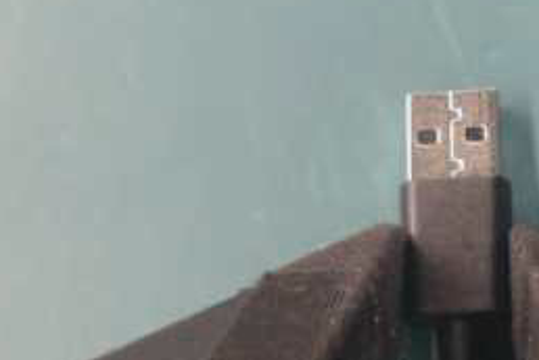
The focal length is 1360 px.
(1) What width must the gripper clear to close on the connector @ 458,193, in inches? Leave out the unit.
Solution: 0.4
(2) How far is the connector @ 458,193 from where the picture was taken, in inches? Leave out the unit.
Solution: 5.7
(3) Next: overall length of the connector @ 458,193. Measure in inches. Leave out the unit.
Solution: 0.9
